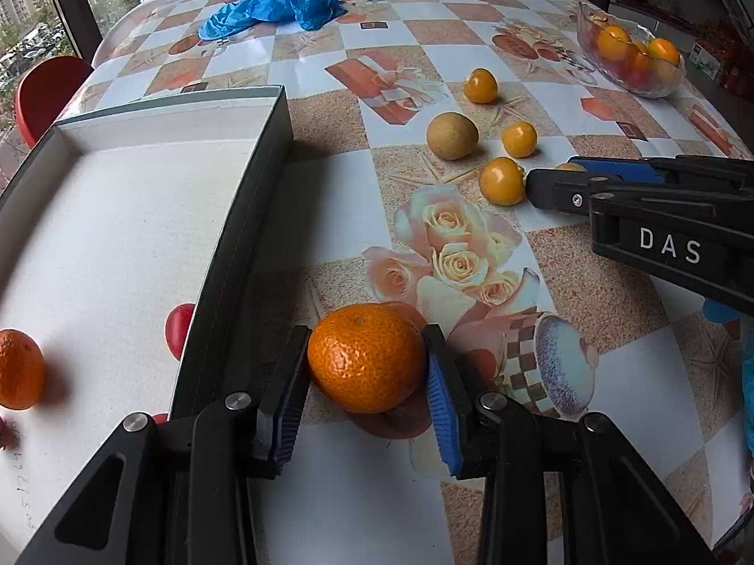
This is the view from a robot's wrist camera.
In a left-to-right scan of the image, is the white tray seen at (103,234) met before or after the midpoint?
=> before
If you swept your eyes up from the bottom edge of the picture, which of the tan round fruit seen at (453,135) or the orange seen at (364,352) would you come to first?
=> the orange
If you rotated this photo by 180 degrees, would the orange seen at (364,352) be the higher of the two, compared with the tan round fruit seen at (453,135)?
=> yes
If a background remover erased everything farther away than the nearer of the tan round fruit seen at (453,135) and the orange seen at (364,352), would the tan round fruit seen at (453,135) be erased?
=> yes
